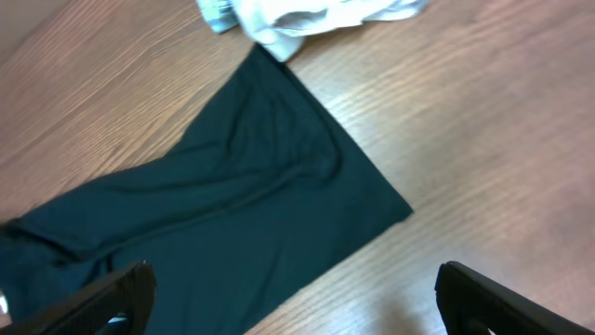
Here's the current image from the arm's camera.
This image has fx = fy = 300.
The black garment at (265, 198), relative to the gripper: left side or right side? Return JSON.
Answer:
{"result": "left"}
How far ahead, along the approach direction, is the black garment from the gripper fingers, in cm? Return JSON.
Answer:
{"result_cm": 28.8}
